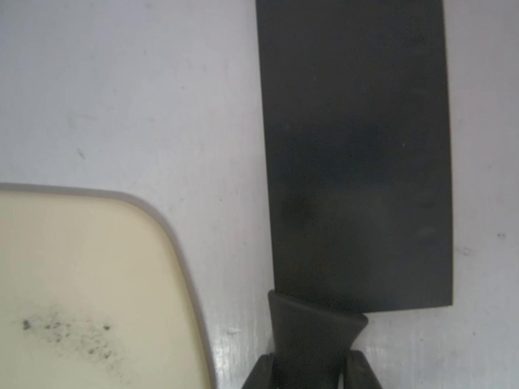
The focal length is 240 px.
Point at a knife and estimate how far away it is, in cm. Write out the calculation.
Pixel: (358, 167)
Endpoints: (270, 209), (451, 225)
Size in the image = √((451 − 270)² + (225 − 209)²) = 182 px
Physical size ≈ 6.5 cm
Distance from the camera = focal length × physical size ÷ size in the image = 240 × 6.5 ÷ 182 = 8.6 cm
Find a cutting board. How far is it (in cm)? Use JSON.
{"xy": [60, 298], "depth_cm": 9.2}
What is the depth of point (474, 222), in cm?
8.6
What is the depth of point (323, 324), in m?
0.082
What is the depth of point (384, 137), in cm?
8.4
